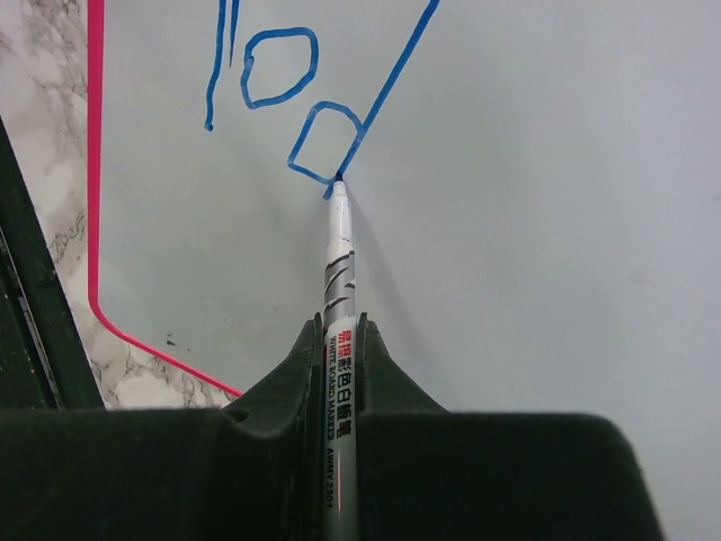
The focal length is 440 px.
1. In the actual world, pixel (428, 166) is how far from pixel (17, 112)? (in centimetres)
33.5 cm
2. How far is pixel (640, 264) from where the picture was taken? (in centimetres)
15.6 cm
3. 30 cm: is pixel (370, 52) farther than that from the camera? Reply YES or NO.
NO
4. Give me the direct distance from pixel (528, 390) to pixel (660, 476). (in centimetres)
8.9 cm
